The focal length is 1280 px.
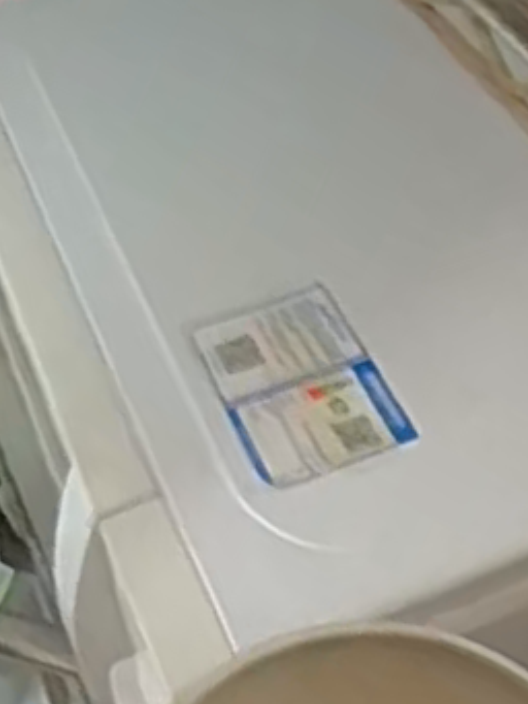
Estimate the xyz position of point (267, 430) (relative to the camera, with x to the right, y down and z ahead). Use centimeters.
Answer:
(0.1, 3.2, 52.6)

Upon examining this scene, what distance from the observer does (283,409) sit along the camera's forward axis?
531 mm

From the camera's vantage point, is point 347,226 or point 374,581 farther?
point 347,226

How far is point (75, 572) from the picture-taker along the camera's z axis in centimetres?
52.5

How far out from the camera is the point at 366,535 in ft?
1.64

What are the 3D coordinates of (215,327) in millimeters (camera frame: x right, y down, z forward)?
(-21, -11, 557)

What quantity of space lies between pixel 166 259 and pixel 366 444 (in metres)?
0.15

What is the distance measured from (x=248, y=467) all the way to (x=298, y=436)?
24mm

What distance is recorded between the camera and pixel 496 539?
0.49m

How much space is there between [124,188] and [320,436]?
19.5cm

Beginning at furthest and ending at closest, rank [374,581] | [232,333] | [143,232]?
[143,232]
[232,333]
[374,581]

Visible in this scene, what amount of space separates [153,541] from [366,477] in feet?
0.29

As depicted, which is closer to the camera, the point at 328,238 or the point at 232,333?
the point at 232,333

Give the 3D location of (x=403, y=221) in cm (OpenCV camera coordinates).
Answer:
(6.8, -6.4, 62.5)

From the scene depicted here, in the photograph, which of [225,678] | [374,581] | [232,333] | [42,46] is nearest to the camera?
[225,678]

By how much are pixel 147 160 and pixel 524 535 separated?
0.944 ft

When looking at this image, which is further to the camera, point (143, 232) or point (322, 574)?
point (143, 232)

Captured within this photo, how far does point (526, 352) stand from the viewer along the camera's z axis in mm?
549

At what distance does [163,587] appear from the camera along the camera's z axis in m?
0.49

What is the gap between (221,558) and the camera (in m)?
0.50

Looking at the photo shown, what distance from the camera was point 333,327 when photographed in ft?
1.82

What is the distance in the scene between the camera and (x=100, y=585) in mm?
509

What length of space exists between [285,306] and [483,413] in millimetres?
102
